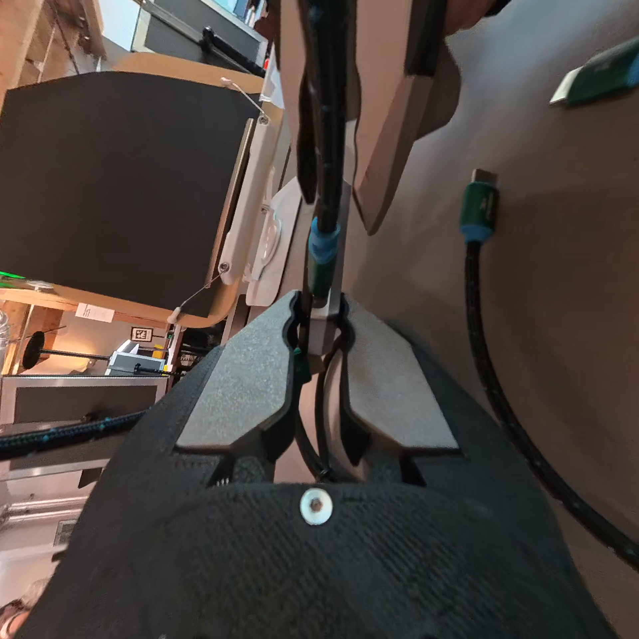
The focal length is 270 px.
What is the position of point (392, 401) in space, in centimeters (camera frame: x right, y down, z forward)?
(2.0, 2.3, 7.5)

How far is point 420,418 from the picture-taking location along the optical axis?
0.070 metres

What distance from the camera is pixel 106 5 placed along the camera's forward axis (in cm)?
454.2

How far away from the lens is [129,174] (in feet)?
1.104

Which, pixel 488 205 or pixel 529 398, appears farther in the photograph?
pixel 488 205

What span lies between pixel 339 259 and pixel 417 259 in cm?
9.0

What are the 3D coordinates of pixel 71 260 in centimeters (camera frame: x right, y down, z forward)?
(-30.5, -7.2, 32.9)

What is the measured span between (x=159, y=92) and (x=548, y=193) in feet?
1.461

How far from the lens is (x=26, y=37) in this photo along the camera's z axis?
3.583 metres

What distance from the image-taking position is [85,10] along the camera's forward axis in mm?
4521

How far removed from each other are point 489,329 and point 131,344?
116.78 inches

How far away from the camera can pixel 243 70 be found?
0.780m

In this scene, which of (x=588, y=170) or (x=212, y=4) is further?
(x=212, y=4)

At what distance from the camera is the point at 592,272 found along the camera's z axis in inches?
4.34

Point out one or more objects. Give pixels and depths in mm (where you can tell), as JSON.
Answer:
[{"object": "blue collar", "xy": [322, 257], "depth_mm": 92}, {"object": "small grey HDMI switch", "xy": [316, 333], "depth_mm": 113}, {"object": "loose HDMI cable", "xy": [479, 211]}]

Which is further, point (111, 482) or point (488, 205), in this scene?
point (488, 205)

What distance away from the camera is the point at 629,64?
0.104m

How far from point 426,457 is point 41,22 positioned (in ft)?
24.592
